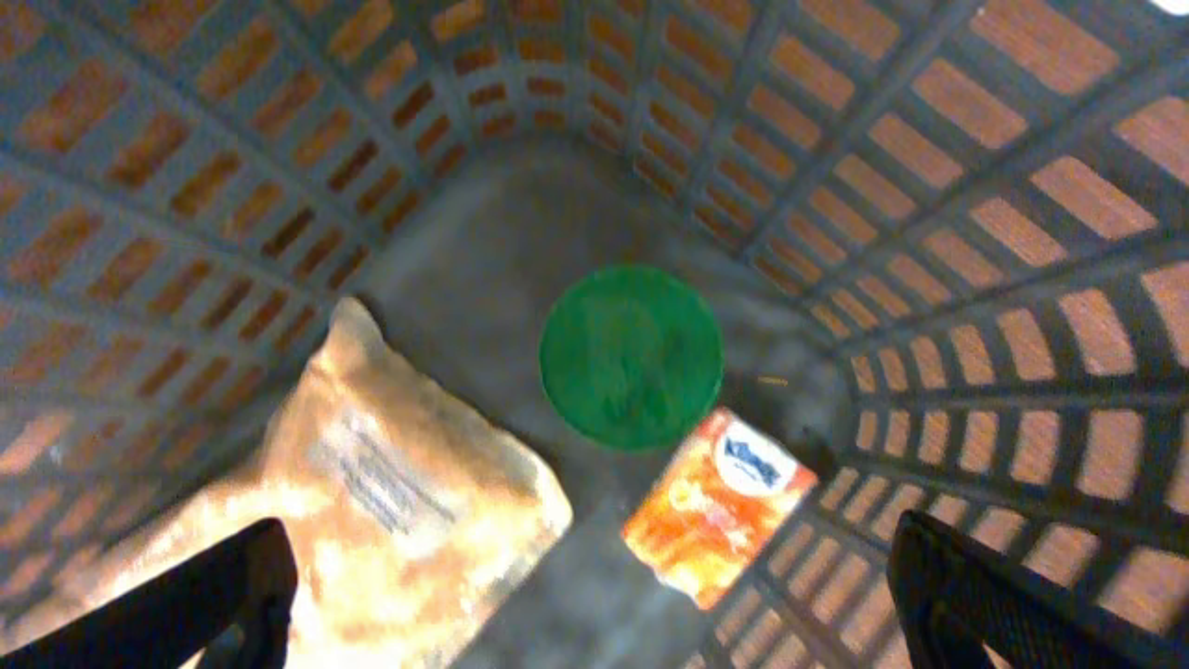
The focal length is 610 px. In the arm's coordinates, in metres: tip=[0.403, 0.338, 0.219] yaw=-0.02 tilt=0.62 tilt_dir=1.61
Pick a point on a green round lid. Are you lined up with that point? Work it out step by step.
Green round lid: pixel (634, 337)
Spot straight below the gripper: (610, 472)
Offset right in the picture ≈ 0.010 m
Offset up in the picture ≈ 0.052 m
Picture right, in the arm's axes = (cos(yaw), sin(yaw)) = (cos(-0.02), sin(-0.02)) = (1.000, -0.020)
Picture up, in the arm's axes = (-sin(yaw), cos(yaw)) = (0.020, 1.000)
Move = offset right · picture right + offset up · picture up = 0.010 · (1.000, -0.020) + 0.052 · (0.020, 1.000) = (0.011, 0.052) m
New position = tip + move = (0.403, 0.338) + (0.011, 0.052) = (0.414, 0.390) m
Distance to move = √(0.011² + 0.052²) = 0.053 m
Lined up (within 0.02 m)? 0.053 ≥ 0.02, so no
